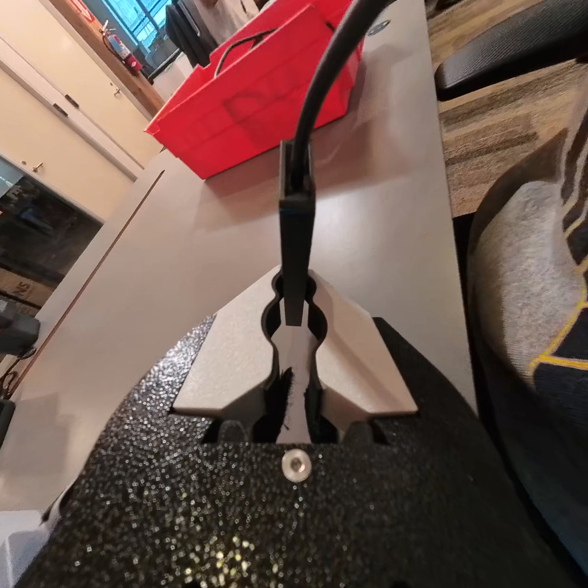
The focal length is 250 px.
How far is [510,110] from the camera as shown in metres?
1.090

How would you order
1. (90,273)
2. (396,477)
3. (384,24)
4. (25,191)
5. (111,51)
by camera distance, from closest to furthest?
(396,477), (384,24), (90,273), (111,51), (25,191)

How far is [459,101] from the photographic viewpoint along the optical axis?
1282 mm

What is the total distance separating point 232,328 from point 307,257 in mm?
39

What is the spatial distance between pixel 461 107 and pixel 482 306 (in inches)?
63.32

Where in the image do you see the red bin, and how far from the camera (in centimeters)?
(254, 105), 30.5 centimeters

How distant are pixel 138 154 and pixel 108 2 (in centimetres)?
196.7

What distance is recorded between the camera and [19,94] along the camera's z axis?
2.942 m

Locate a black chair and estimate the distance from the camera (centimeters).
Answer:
(509, 57), 23.9 centimeters

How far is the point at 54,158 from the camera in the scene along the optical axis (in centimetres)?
316.7

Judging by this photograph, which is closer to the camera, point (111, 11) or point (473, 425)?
point (473, 425)

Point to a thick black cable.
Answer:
(321, 79)

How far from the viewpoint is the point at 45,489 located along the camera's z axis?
0.227 metres

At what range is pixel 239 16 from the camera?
1506 mm

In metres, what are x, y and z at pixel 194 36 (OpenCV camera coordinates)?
(-0.607, -1.561, 1.498)

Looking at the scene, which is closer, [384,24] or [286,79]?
[286,79]

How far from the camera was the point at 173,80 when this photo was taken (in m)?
3.527

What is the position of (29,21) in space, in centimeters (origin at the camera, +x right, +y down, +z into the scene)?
(-327.1, -337.0, 304.8)

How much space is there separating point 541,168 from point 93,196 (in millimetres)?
4677

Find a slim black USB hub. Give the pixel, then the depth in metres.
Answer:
[295, 229], 0.084 metres

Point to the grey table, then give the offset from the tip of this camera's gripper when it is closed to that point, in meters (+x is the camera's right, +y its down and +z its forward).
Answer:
(143, 286), offset (-0.210, 0.005, 0.192)

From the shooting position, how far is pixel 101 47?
99.35 inches
